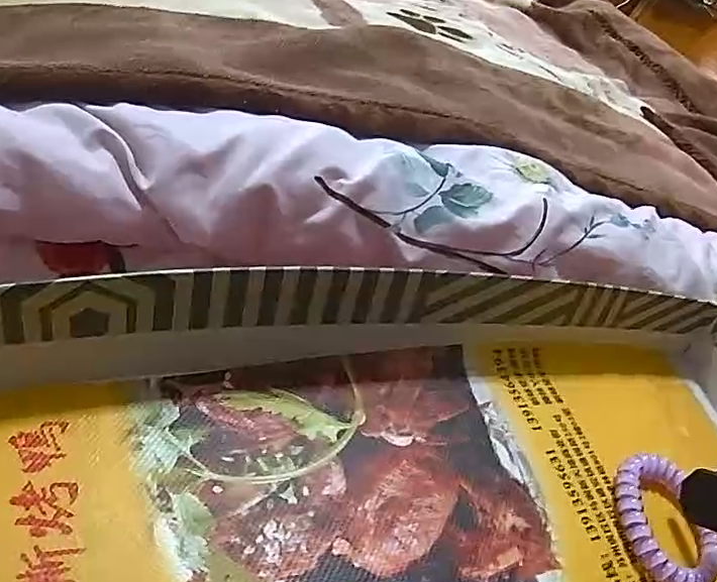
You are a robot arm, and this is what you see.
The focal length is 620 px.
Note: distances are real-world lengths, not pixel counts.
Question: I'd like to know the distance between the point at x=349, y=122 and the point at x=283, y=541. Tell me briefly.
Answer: Just about 0.399 metres.

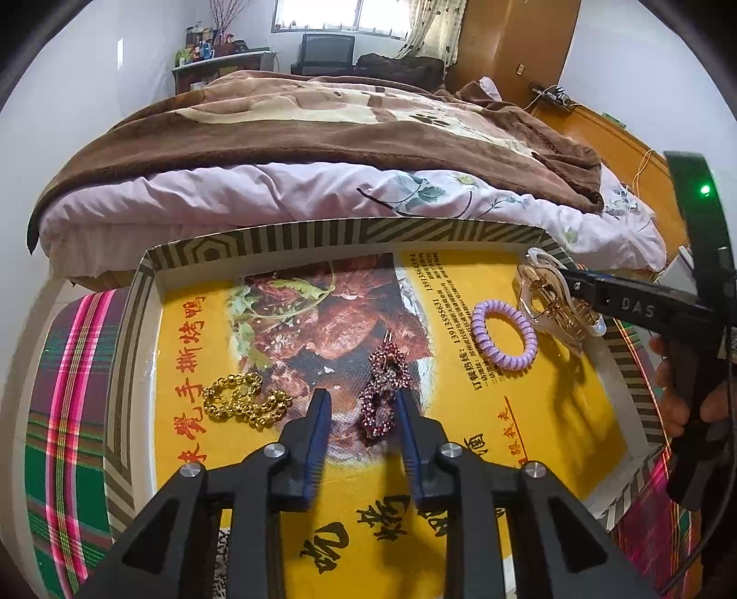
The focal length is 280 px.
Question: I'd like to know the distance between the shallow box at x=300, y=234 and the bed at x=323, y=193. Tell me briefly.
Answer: Just about 0.240 metres.

